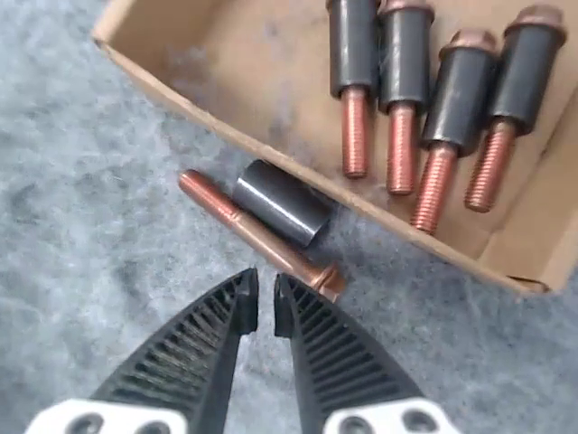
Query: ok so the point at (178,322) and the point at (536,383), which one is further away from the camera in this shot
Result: The point at (536,383)
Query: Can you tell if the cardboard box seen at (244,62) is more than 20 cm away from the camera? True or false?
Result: False
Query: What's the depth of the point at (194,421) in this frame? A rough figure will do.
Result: 8 cm
